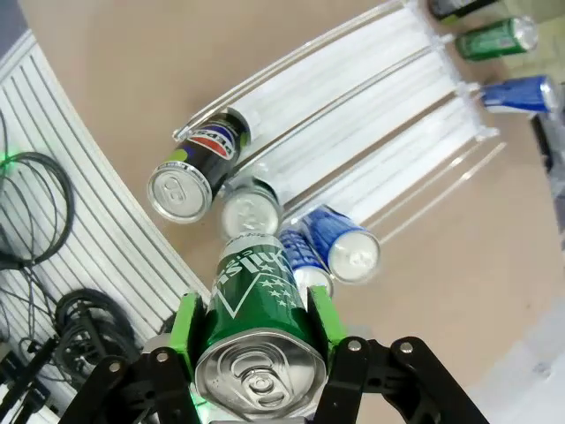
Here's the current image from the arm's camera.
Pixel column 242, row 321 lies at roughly 4.3 in from the camera.
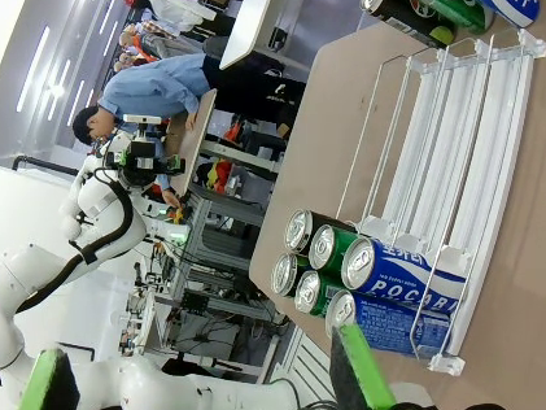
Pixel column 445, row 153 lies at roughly 27.8 in from the camera.
